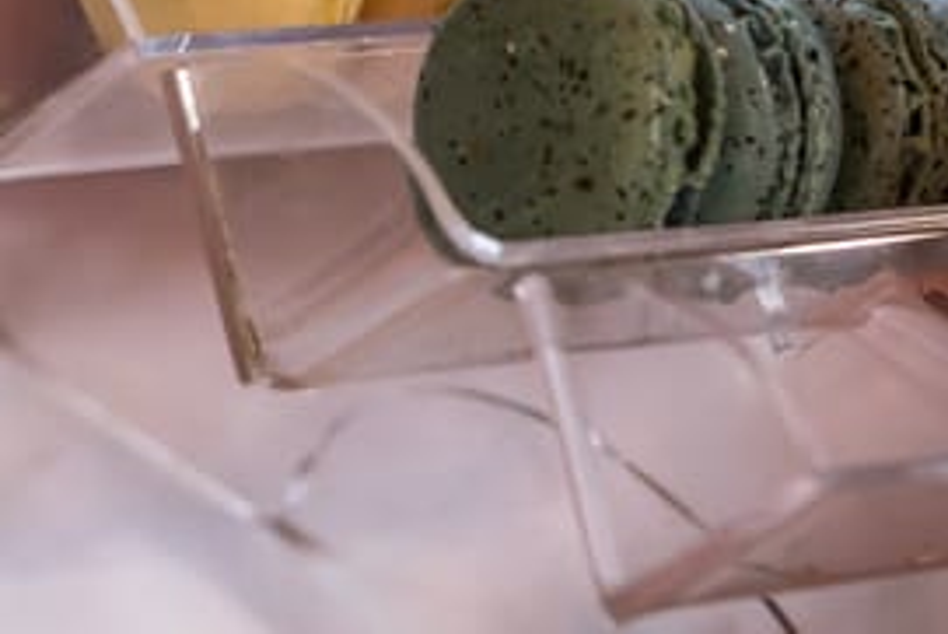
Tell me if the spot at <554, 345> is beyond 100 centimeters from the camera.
no
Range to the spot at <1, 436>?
71 centimeters
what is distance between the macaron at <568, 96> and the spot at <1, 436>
14 centimeters
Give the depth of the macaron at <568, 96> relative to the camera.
63 centimeters
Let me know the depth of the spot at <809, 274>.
64 centimeters
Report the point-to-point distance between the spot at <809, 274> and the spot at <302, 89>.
8 centimeters
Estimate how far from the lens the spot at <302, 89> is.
64 centimeters
